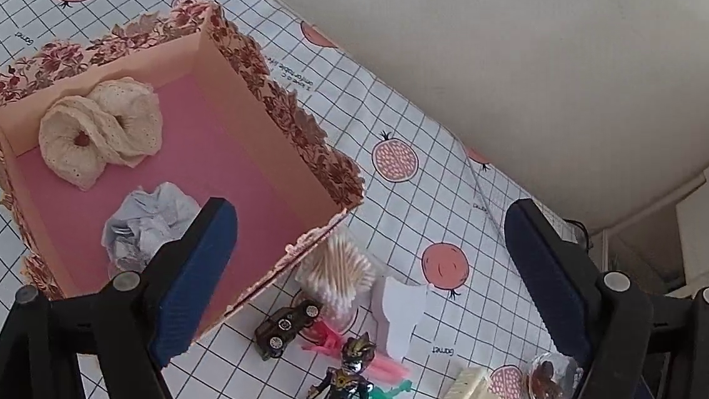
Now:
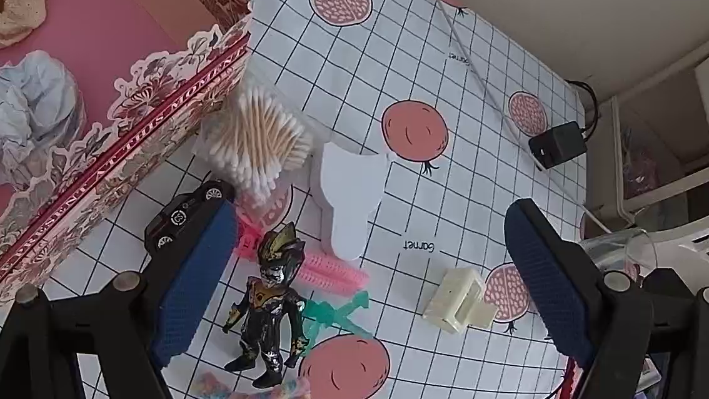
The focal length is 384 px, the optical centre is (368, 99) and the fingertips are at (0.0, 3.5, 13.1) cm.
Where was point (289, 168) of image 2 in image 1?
[359, 292]
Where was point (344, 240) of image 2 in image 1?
[394, 345]
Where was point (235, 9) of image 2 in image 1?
[346, 189]
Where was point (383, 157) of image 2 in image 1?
[422, 286]
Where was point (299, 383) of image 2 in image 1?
out of view
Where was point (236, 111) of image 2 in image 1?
[326, 250]
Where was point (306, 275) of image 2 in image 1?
[368, 368]
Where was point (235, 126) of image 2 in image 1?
[325, 261]
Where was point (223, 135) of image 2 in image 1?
[316, 267]
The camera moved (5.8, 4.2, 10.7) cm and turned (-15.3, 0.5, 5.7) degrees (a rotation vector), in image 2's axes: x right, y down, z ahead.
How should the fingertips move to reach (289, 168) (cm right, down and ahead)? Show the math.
In image 1: (359, 292)
Lens distortion: significant, but it mostly cancels in the depth
Corrected for the turn = (359, 292) rotated by (15.3, -0.5, -5.7) degrees = (369, 177)
Shift in x = 369 − 289 = 80 px
Pixels from centre = 369 − 368 = 1 px
Depth = (focal length × move right − pixels from centre × move ahead) ÷ shift = (384 × 5.8 − 1 × 10.7) ÷ 80 = (2227.2 − 10.7) ÷ 80 = 2216.5 ÷ 80 = 27.7 cm
Right of the camera ≈ -5.9 cm
Down from the camera ≈ 5.1 cm
Offset = (right, down, depth) − fingertips = (-5.9, 5.1, 27.7) − (0.0, 3.5, 13.1) = (-5.9, 1.6, 14.6) cm
Between the fingers? no
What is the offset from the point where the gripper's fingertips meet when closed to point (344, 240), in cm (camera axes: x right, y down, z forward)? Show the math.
In image 1: (394, 345)
Lens distortion: too large to triangulate
Depth by eye ≈ 25.4 cm
Right of the camera ≈ -1.6 cm
Down from the camera ≈ 9.8 cm
Offset = (right, down, depth) − fingertips = (-1.6, 9.8, 25.4) − (0.0, 3.5, 13.1) = (-1.6, 6.3, 12.3) cm
Between the fingers? no
